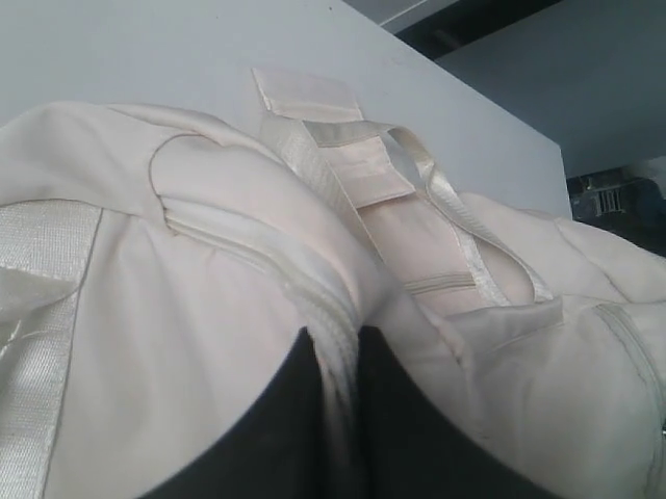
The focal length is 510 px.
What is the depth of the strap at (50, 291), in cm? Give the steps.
Physical span ≈ 10.5 cm
Opposite edges: (50, 201), (50, 457)
Span in the image = 457 - 201 = 256 px
Distance from the camera = focal length · physical span / span in the image = 510 · 10.5 / 256 = 20.9 cm
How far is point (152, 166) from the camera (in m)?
0.217
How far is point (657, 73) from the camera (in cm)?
106.2
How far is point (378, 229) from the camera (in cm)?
37.0
